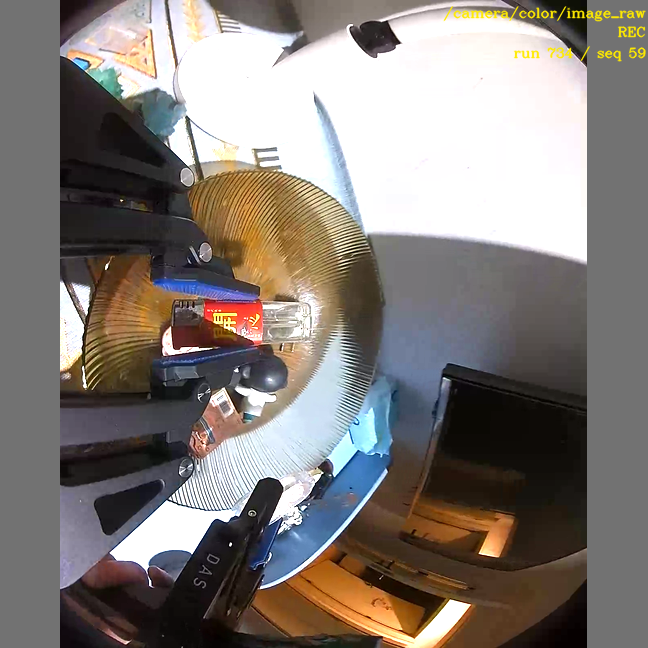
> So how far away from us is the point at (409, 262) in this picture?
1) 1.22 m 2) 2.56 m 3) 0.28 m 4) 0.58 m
3)
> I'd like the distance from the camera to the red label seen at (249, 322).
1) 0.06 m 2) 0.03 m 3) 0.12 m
3)
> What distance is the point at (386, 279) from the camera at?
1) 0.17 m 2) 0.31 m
2)
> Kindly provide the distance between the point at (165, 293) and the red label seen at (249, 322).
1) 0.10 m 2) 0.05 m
1)
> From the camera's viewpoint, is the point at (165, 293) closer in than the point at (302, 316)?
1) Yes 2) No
2)
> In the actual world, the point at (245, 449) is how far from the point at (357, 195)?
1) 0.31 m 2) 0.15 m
1)
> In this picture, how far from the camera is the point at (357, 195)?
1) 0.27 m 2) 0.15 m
1)
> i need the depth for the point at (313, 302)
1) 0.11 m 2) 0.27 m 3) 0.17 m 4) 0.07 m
2)
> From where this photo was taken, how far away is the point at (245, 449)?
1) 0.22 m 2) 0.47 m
1)
